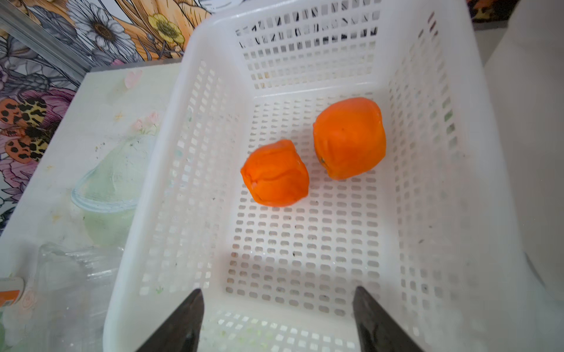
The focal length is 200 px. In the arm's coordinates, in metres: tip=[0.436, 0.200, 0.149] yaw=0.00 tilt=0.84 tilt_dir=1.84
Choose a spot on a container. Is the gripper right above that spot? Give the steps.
Container: pixel (410, 230)
Spot straight below the gripper: (313, 274)
Gap right in the picture ≈ 0.096 m
Gap up in the picture ≈ 0.040 m
Picture right, in the arm's axes = (cos(yaw), sin(yaw)) = (cos(0.00), sin(0.00)) = (1.000, 0.000)
Picture up, in the arm's axes = (-sin(yaw), cos(yaw)) = (0.000, 1.000)
Move = gap right × picture right + gap up × picture up = 0.096 × (1.000, 0.000) + 0.040 × (0.000, 1.000) = (0.096, 0.040) m
Target = tip + move = (0.436, 0.200) + (0.096, 0.040) = (0.532, 0.240) m
Length of the move = √(0.096² + 0.040²) = 0.104 m
Lined up (within 0.02 m)? 0.104 ≥ 0.02, so no
